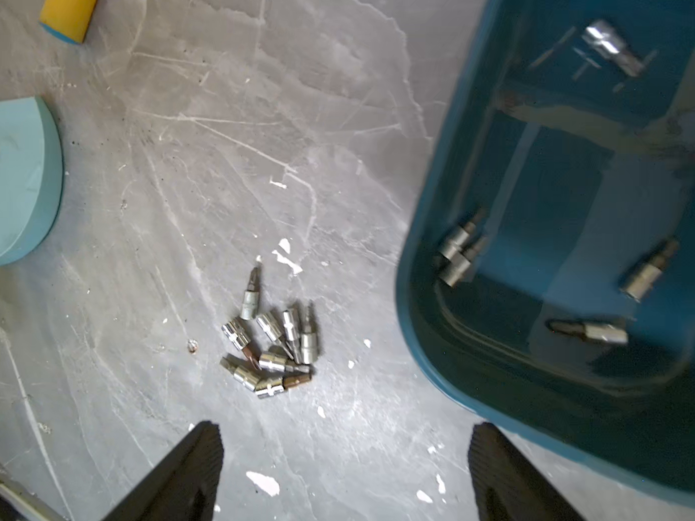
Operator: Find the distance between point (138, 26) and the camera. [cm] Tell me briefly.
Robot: The range from the camera to point (138, 26) is 24.4 centimeters.
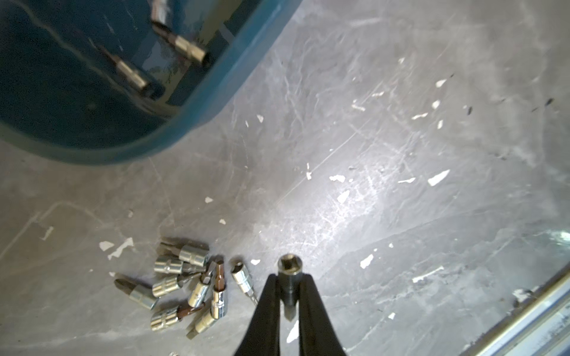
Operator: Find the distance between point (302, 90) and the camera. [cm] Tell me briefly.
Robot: The range from the camera to point (302, 90) is 13.3 centimeters.
